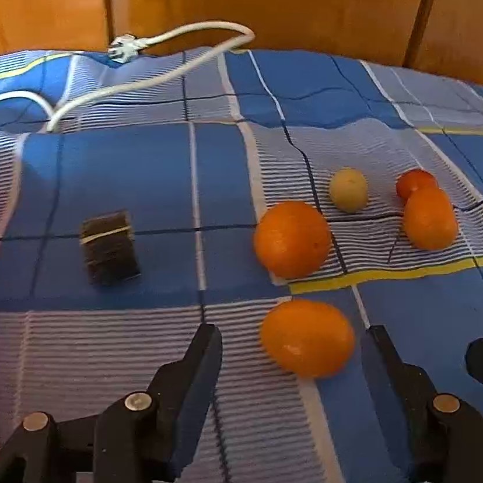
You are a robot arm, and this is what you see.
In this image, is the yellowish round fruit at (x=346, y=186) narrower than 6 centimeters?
Yes.
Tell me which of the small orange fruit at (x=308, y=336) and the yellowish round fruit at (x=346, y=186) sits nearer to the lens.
The small orange fruit sits closer.
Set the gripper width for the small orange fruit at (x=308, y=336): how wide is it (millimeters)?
Somewhere near 38 millimeters.
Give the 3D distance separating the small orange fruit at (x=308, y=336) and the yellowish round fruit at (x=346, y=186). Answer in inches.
4.5 inches
